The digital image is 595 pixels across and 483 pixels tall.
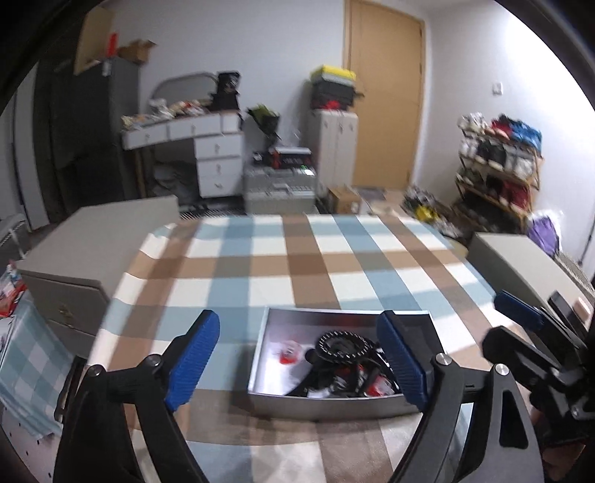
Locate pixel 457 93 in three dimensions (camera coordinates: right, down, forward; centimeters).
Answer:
(145.1, -145.7, 129.4)

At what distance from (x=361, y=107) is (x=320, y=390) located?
7.394ft

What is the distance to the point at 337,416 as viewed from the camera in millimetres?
170

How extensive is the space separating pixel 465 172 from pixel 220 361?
1.805 m

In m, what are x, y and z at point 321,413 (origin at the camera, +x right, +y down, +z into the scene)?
(0.020, 0.139, 0.164)

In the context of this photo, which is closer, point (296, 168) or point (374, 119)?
point (296, 168)

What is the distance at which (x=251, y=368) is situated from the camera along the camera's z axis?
0.746 feet

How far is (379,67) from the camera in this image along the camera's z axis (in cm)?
152.3

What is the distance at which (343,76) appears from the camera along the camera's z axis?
1.281 m

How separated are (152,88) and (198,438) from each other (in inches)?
92.56

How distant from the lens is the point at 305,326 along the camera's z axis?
0.238 metres

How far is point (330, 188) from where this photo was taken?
5.314 feet

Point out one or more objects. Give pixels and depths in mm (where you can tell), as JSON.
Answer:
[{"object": "shelf rack", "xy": [498, 167]}, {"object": "black beaded bracelet", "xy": [344, 344]}, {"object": "white desk", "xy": [217, 147], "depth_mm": 1415}, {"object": "shallow silver box", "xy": [260, 356], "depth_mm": 188}]

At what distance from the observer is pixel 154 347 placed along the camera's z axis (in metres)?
0.231

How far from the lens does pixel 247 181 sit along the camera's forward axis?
1.362 m

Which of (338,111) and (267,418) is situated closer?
(267,418)

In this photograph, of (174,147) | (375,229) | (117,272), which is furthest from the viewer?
(174,147)

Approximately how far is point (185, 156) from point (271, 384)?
2.074 meters
